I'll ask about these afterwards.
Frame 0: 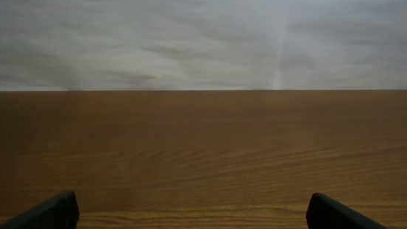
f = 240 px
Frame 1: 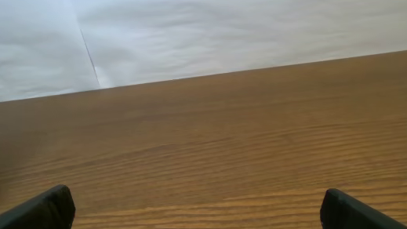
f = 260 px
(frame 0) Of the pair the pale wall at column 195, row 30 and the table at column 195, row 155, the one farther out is the pale wall.
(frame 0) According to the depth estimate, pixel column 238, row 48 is 60.8 cm from the camera.
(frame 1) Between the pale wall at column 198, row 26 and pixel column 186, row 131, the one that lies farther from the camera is the pale wall at column 198, row 26.
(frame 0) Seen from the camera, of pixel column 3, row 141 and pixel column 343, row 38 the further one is pixel column 343, row 38.
